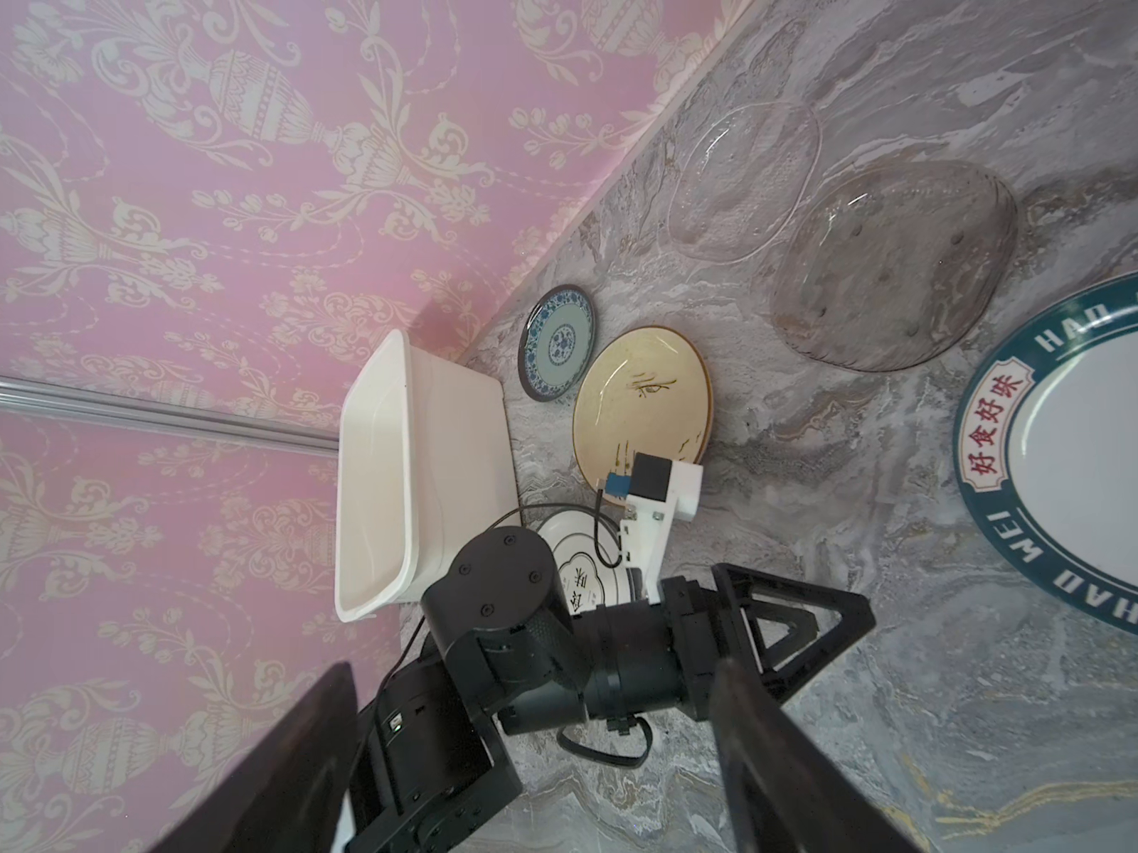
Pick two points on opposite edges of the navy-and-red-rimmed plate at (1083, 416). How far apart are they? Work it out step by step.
True size ≈ 16.4 cm
Edge pixels: (1081, 293), (1081, 609)
Apparent size = 609 - 293 = 316 px
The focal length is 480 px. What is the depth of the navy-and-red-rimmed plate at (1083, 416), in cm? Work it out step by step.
Distance from the camera = focal length · true size / apparent size = 480 · 16.4 / 316 = 24.9 cm
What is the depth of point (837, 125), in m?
0.412
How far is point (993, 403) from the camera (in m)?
0.298
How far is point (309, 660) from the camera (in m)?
0.836
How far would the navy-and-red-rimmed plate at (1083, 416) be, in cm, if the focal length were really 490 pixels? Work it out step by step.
Distance from the camera = focal length · true size / apparent size = 490 · 16.4 / 316 = 25.4 cm
